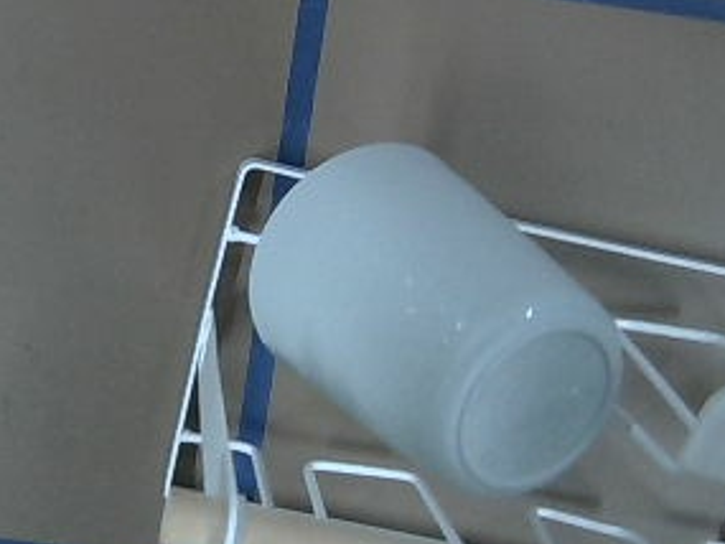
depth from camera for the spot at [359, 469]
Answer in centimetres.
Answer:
45.8 centimetres
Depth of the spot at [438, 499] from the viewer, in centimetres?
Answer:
46.7 centimetres
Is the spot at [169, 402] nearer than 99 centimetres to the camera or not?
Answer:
yes
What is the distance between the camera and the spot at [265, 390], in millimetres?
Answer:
447 millimetres
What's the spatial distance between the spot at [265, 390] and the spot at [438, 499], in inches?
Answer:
3.2 inches
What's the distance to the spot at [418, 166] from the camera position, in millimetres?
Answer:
336 millimetres
